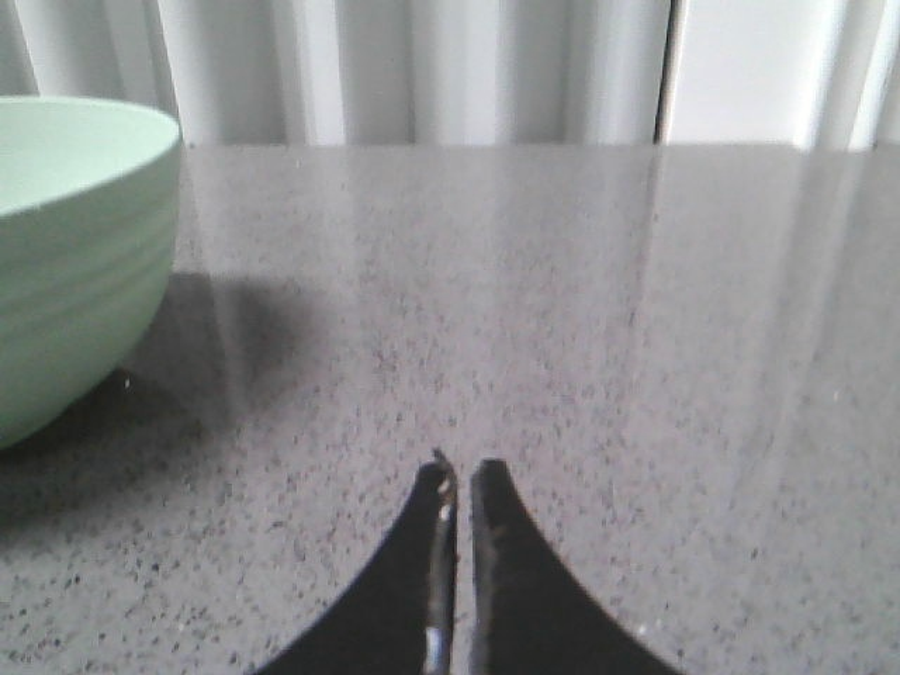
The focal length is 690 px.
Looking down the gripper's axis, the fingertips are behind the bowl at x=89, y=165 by 21.9 cm.
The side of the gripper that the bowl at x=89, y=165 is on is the left.
